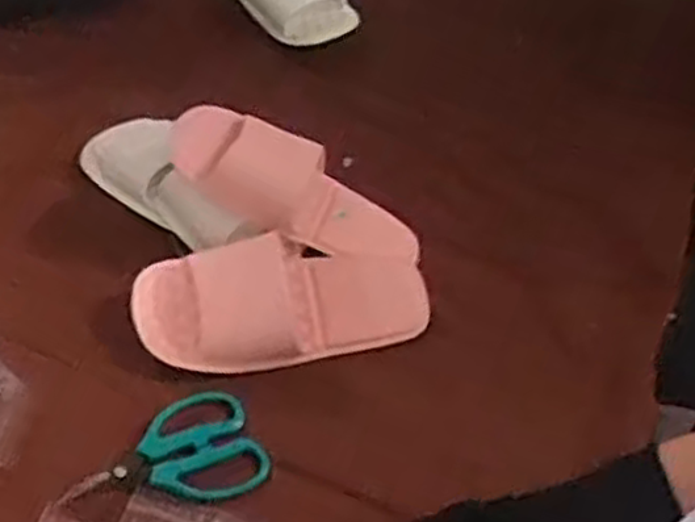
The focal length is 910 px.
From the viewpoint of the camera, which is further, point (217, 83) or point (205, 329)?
point (217, 83)

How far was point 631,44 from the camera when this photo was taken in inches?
47.36

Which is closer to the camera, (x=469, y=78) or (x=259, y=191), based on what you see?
(x=259, y=191)

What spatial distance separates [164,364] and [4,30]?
1.804 feet

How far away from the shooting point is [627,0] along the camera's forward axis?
1216 millimetres

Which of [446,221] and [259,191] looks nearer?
[259,191]

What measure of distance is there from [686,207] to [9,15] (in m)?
0.848

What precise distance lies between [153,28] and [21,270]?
1.063 ft

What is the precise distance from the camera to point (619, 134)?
1.179m

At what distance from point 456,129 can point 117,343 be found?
21.10 inches

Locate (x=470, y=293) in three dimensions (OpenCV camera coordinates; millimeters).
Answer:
(102, 28, 768)

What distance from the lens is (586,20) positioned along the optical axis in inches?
47.58

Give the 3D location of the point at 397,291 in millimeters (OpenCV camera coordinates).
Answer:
(41, 26, 766)

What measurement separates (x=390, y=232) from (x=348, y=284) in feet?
0.228

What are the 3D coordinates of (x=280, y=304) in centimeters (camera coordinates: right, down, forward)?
(-5.4, 3.5, 72.5)

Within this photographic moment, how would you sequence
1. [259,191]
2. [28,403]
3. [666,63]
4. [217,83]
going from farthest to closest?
[666,63] > [217,83] > [259,191] > [28,403]

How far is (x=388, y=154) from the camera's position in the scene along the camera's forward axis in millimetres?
905

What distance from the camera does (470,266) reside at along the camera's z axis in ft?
2.571

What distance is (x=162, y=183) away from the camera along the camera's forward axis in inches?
29.92

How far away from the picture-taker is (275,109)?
1.016m

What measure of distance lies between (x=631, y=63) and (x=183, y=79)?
1.897 ft

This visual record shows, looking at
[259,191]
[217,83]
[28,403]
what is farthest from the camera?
[217,83]

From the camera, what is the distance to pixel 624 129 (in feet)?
3.871
